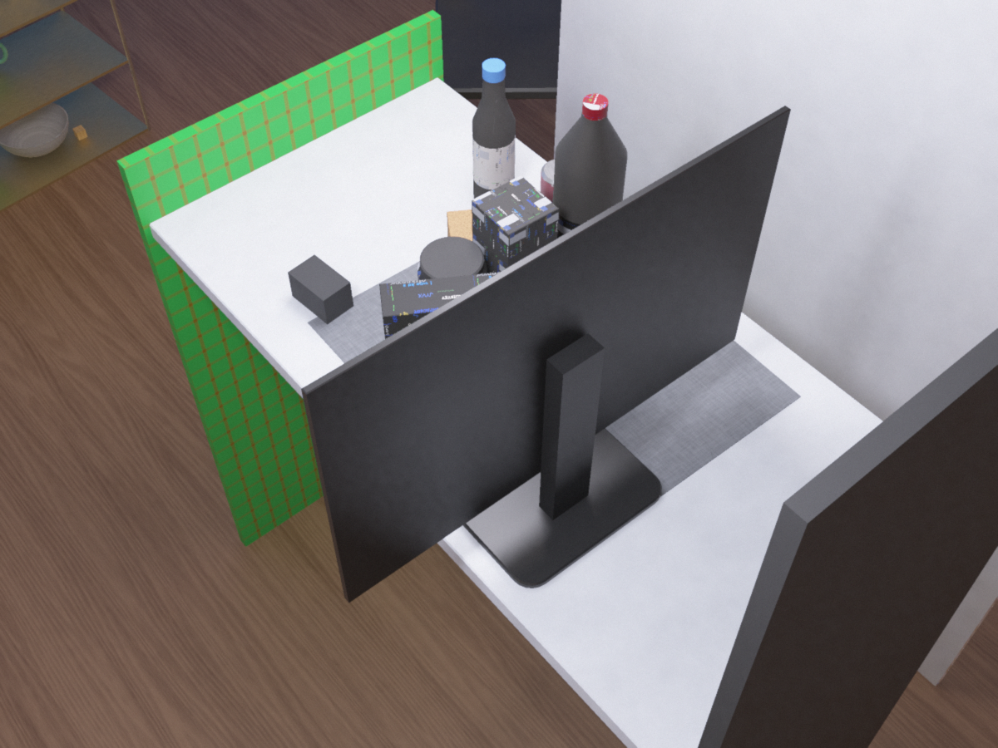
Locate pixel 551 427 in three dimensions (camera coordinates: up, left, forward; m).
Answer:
(-0.056, -0.056, 1.244)

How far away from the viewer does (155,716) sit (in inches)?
85.13

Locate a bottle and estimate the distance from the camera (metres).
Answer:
[493, 132], 1.602 metres

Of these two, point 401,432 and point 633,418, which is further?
point 633,418

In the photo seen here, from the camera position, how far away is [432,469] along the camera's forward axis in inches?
45.91

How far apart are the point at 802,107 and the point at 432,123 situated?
1.828 ft

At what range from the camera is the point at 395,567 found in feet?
4.087

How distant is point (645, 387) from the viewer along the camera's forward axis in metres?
1.372

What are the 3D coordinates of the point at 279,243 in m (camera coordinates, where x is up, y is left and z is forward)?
(0.185, 0.310, 1.670)

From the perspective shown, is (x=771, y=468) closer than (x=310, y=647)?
Yes

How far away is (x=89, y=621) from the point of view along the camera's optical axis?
7.484 ft

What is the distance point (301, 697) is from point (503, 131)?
3.789 feet

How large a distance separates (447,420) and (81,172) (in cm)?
229.2

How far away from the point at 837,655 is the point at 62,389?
199.6cm

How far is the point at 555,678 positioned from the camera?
86.98 inches

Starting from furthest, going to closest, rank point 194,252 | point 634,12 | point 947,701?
point 947,701 > point 634,12 > point 194,252

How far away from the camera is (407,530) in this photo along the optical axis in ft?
3.977

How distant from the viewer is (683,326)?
1.334 meters
